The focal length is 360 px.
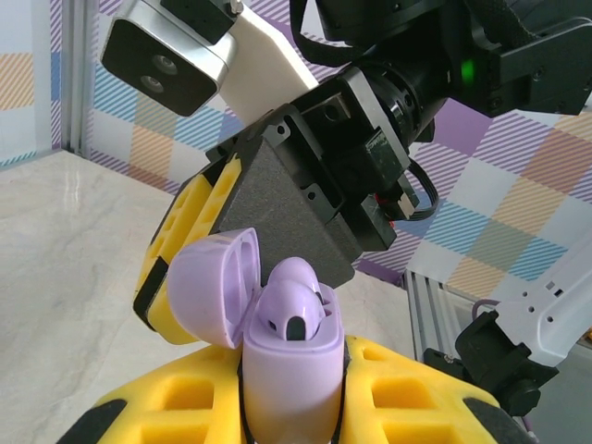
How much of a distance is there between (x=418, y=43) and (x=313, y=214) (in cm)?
12.6

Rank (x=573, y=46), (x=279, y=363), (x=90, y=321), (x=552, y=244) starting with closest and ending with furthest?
(x=279, y=363)
(x=573, y=46)
(x=90, y=321)
(x=552, y=244)

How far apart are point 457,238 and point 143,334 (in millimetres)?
566

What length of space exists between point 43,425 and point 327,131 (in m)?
0.350

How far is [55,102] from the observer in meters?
0.687

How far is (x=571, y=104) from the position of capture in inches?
7.60

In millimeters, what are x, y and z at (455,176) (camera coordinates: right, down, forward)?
(291, -83, 639)

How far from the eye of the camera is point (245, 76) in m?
0.149

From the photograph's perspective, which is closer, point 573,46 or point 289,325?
point 289,325

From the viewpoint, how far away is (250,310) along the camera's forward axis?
0.078 metres

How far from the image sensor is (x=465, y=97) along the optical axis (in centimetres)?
19.7

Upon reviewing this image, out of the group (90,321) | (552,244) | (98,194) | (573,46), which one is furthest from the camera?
(552,244)

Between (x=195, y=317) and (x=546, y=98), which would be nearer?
(x=195, y=317)

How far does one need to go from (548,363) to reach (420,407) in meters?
0.391

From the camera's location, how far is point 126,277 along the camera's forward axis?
478 millimetres

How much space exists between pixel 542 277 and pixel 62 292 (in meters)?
0.530

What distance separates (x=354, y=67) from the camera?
0.124 m

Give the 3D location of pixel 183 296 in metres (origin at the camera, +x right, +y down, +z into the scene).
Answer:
(-0.020, 0.014, 0.067)

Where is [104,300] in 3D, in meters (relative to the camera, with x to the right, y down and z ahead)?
(-0.225, 0.093, 0.435)

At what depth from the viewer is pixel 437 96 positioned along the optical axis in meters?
0.193

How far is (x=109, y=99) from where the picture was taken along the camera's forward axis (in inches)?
28.12

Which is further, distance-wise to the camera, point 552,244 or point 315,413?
point 552,244
